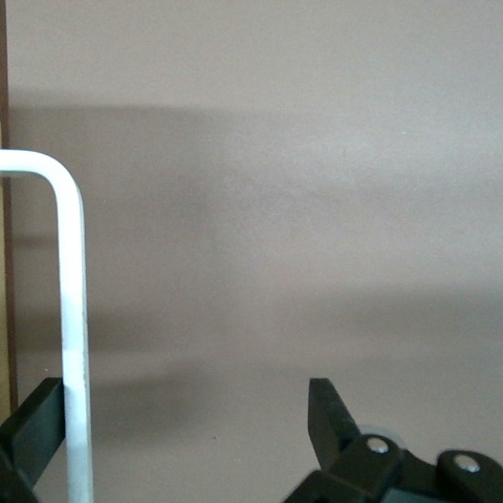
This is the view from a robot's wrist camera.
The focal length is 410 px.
* **the white handle @ (71, 315) depth (from camera):** 13.5 centimeters.
* **the white handle @ (71, 315) side relative to gripper (left/right):** Left.
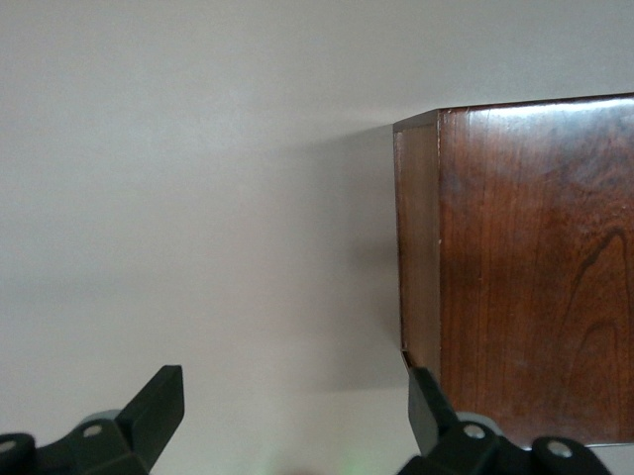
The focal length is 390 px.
* **the box @ (524, 268) depth (from camera):** 34.8 centimeters.
* **the box @ (524, 268) side relative to gripper (left/right):** Right.
